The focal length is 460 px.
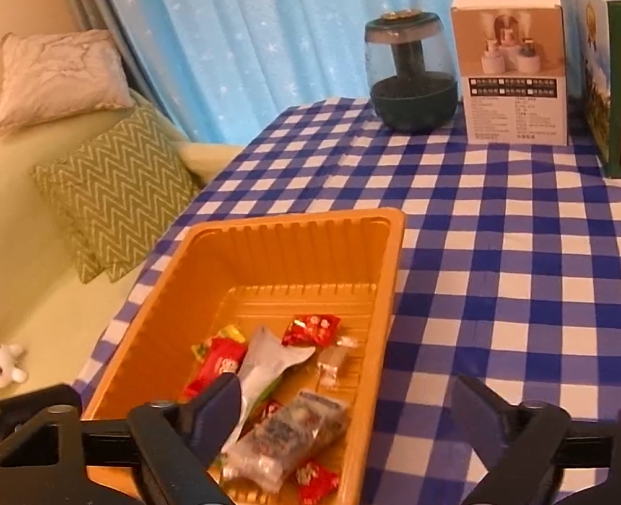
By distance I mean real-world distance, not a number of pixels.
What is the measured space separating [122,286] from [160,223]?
208 mm

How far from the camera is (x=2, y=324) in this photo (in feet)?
3.717

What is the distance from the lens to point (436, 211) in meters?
0.476

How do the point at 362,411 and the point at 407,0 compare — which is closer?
the point at 362,411

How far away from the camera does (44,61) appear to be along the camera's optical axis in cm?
118.8

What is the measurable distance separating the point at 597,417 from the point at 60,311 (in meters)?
1.267

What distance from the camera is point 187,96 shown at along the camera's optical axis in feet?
4.634

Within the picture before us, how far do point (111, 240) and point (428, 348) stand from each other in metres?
1.059

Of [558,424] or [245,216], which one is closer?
[558,424]

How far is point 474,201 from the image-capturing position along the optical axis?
0.472 meters

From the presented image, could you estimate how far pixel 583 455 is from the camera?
0.235 ft

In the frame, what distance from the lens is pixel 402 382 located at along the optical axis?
333mm

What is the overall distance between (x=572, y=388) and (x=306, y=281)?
0.848 feet

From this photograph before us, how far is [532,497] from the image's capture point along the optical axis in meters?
0.057

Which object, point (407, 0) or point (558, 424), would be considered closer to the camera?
point (558, 424)

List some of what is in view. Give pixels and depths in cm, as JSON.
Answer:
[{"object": "red candy", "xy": [310, 329], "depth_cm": 37.6}, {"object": "tray", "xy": [298, 219], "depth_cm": 42.2}]

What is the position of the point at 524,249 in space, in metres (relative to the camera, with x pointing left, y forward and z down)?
(-0.196, 0.395, -0.004)

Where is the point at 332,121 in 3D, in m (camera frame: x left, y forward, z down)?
(-0.034, 0.747, -0.216)
